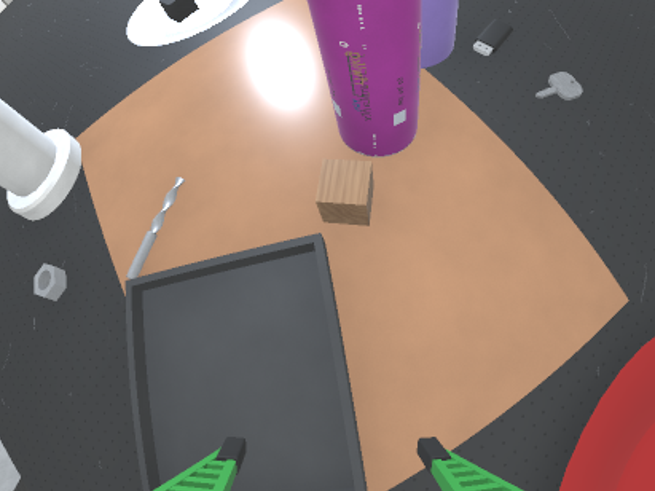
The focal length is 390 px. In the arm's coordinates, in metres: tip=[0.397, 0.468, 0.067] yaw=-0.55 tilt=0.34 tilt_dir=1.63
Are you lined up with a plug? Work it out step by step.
Plug: at (493, 37)
Where the gripper would land: (346, 433)
Offset right in the picture: about 0.124 m
Offset up in the picture: about 0.280 m
Picture right, in the arm's axes = (cos(yaw), sin(yaw)) = (cos(-0.55), sin(-0.55)) = (0.853, -0.523)
Picture up, in the arm's axes = (-sin(yaw), cos(yaw)) = (0.523, 0.853)
Move = offset right * picture right + offset up * picture up = 0.124 * (0.853, -0.523) + 0.280 * (0.523, 0.853) = (0.252, 0.174) m
Goal = tip + move = (0.397, 0.468) + (0.252, 0.174) = (0.649, 0.642) m
Distance to move = sqrt(0.252^2 + 0.174^2) = 0.306 m
Lined up (within 0.02 m)? 0.306 >= 0.02, so no
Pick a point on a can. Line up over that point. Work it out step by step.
Can: at (372, 69)
Where the gripper would land: (346, 433)
Offset right in the picture: about 0.021 m
Offset up in the picture: about 0.164 m
Picture right, in the arm's axes = (cos(yaw), sin(yaw)) = (cos(-0.55), sin(-0.55)) = (0.853, -0.523)
Picture up, in the arm's axes = (-sin(yaw), cos(yaw)) = (0.523, 0.853)
Move = offset right * picture right + offset up * picture up = 0.021 * (0.853, -0.523) + 0.164 * (0.523, 0.853) = (0.104, 0.129) m
Goal = tip + move = (0.397, 0.468) + (0.104, 0.129) = (0.501, 0.597) m
Distance to move = sqrt(0.104^2 + 0.129^2) = 0.166 m
Lined up to begin with (within 0.02 m)? 0.166 >= 0.02, so no
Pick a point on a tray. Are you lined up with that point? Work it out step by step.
Tray: at (246, 375)
Where the gripper would land: (346, 433)
Offset right in the picture: about -0.059 m
Offset up in the picture: about 0.029 m
Picture right, in the arm's axes = (cos(yaw), sin(yaw)) = (cos(-0.55), sin(-0.55)) = (0.853, -0.523)
Picture up, in the arm's axes = (-sin(yaw), cos(yaw)) = (0.523, 0.853)
Move = offset right * picture right + offset up * picture up = -0.059 * (0.853, -0.523) + 0.029 * (0.523, 0.853) = (-0.035, 0.056) m
Goal = tip + move = (0.397, 0.468) + (-0.035, 0.056) = (0.362, 0.524) m
Distance to move = sqrt((-0.035)^2 + 0.056^2) = 0.066 m
Lined up (within 0.02 m)? 0.066 >= 0.02, so no
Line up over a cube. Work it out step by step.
Cube: at (345, 192)
Where the gripper would land: (346, 433)
Offset right in the picture: about 0.001 m
Offset up in the picture: about 0.126 m
Picture right, in the arm's axes = (cos(yaw), sin(yaw)) = (cos(-0.55), sin(-0.55)) = (0.853, -0.523)
Picture up, in the arm's axes = (-sin(yaw), cos(yaw)) = (0.523, 0.853)
Move = offset right * picture right + offset up * picture up = 0.001 * (0.853, -0.523) + 0.126 * (0.523, 0.853) = (0.067, 0.107) m
Goal = tip + move = (0.397, 0.468) + (0.067, 0.107) = (0.464, 0.575) m
Distance to move = sqrt(0.067^2 + 0.107^2) = 0.126 m
Lined up to begin with (within 0.02 m)? 0.126 >= 0.02, so no
